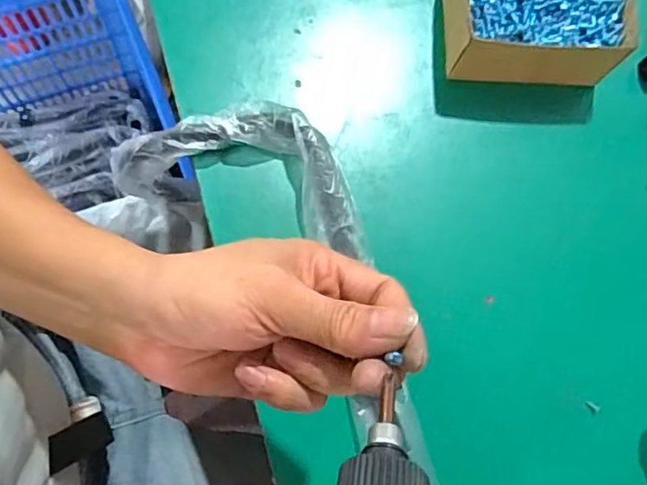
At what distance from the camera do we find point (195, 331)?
0.822 ft

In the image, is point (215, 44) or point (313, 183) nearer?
point (313, 183)

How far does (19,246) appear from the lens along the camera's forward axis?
0.29m

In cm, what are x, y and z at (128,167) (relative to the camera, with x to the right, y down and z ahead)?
(-15.1, -5.7, 44.1)

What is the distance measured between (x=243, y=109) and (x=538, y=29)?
0.24m

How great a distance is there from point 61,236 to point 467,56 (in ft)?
1.09

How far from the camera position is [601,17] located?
18.92 inches

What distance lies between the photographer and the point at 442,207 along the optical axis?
0.47m

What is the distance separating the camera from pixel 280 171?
1.517 ft

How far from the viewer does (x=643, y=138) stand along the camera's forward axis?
0.51m

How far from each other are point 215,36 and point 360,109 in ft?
0.44

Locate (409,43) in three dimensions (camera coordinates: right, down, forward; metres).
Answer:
(0.068, -0.160, 0.498)

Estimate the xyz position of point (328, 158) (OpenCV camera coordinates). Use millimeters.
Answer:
(2, -62, 443)

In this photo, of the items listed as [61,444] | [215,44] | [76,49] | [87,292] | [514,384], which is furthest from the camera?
[76,49]

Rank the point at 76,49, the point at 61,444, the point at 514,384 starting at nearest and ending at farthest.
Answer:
the point at 61,444, the point at 514,384, the point at 76,49

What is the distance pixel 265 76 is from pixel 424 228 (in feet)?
0.58

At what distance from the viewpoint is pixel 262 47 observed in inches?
19.12

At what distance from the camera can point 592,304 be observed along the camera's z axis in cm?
45.9

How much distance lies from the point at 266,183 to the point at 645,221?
29.8 cm

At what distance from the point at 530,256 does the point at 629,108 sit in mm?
153

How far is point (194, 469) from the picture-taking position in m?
0.51

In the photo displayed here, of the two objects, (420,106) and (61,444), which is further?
(420,106)

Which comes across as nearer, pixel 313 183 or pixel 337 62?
pixel 313 183
